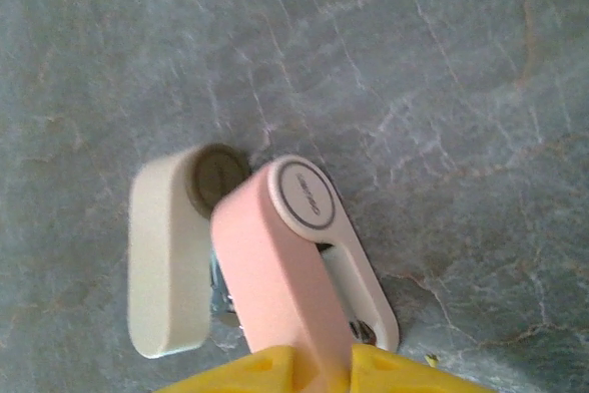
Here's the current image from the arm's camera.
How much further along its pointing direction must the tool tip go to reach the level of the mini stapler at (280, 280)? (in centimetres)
0.7 centimetres ahead.
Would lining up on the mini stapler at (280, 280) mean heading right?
No.
